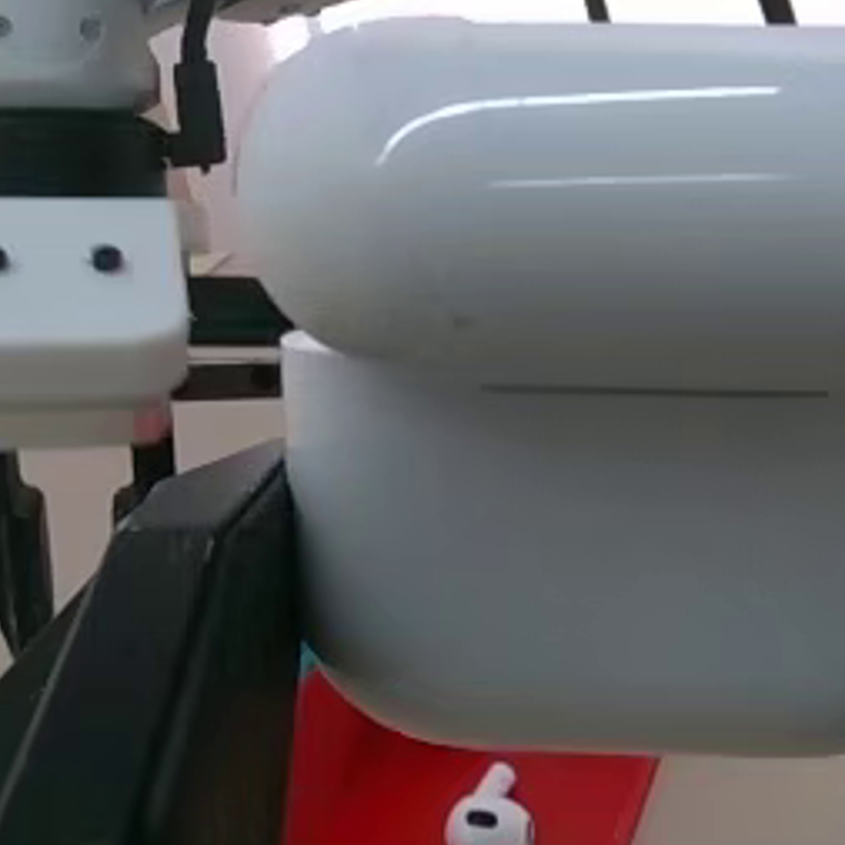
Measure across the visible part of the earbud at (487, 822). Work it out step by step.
Real size ~ 1.6 cm
Edges: (448, 838), (526, 808)
Size in pixels = sqrt((526 - 448)**2 + (838 - 808)**2) = 84 px
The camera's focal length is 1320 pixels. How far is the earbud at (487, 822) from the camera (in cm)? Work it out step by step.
Depth = focal length * real size / size in pixels = 1320 * 1.6 / 84 = 25.1 cm
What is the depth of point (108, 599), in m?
0.075
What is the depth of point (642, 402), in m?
0.083
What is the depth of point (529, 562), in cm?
8.7
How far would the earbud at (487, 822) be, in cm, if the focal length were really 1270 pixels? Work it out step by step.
Depth = focal length * real size / size in pixels = 1270 * 1.6 / 84 = 24.2 cm
